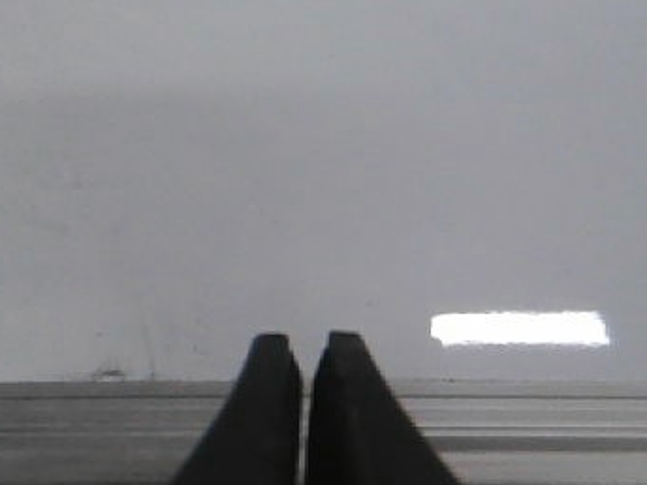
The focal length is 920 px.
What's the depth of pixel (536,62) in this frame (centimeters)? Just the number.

17.3

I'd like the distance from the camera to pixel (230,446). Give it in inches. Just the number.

3.4

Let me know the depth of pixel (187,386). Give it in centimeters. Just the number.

17.6

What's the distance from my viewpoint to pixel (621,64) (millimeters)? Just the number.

172

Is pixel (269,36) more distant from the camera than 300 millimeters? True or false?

false

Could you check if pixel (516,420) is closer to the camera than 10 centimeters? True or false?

false

